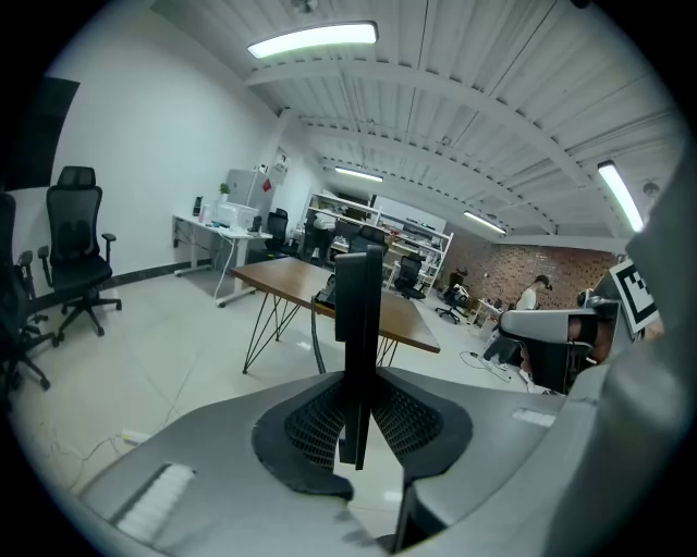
* **estimated depth of the spot at pixel x=375, y=141:** 2.26 metres
* **depth at the spot at pixel x=222, y=163:** 1.54 metres
* **straight-line distance the spot at pixel x=334, y=230 to the spot at pixel x=206, y=291:** 1.85 metres
